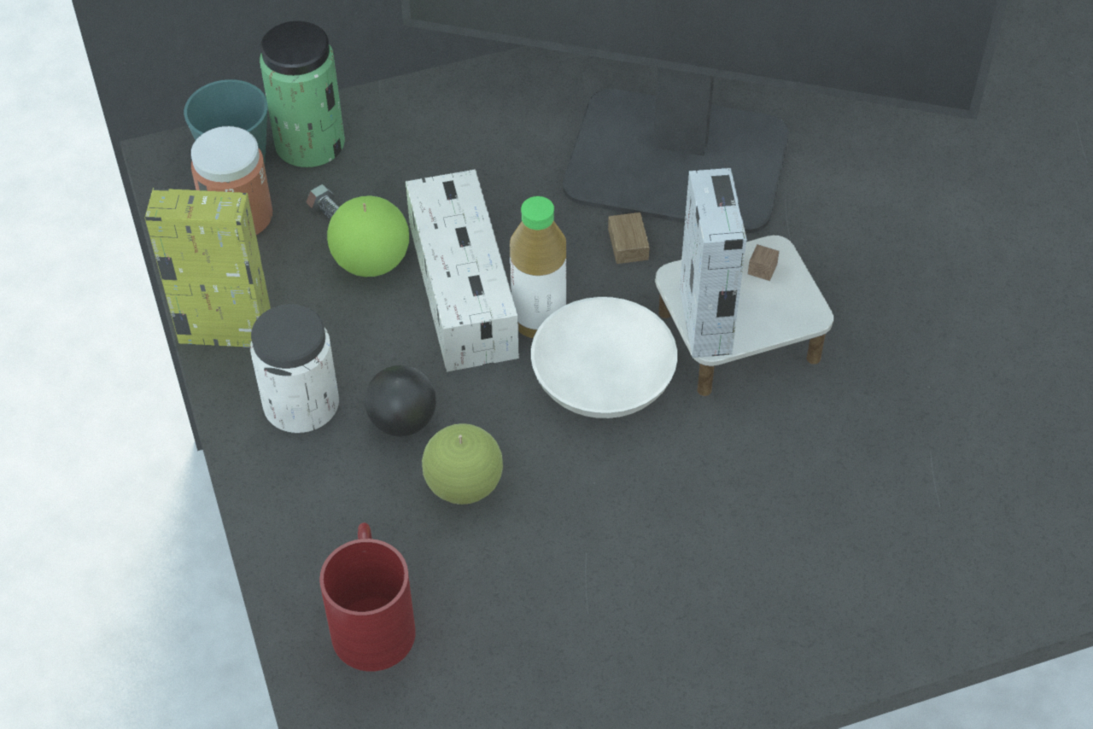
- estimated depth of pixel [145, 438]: 2.71 m
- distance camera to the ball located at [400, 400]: 1.65 m
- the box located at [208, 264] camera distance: 1.66 m
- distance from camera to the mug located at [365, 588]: 1.57 m
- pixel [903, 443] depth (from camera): 1.69 m
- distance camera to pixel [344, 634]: 1.50 m
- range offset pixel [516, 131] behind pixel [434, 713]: 0.42 m
